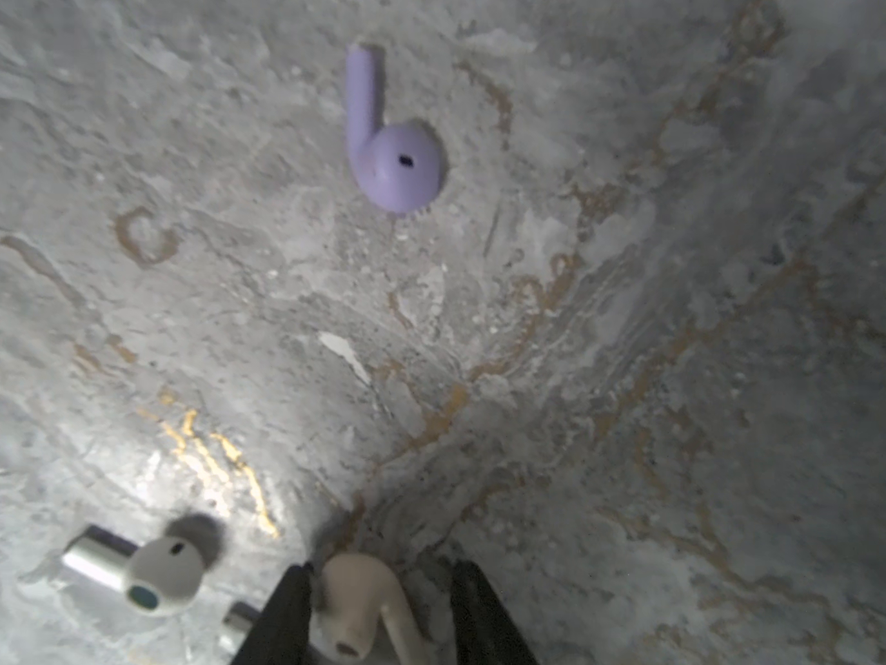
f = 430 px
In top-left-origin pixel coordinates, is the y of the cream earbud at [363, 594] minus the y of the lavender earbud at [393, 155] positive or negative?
Positive.
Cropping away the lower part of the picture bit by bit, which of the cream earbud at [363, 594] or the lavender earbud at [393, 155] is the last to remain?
The lavender earbud.
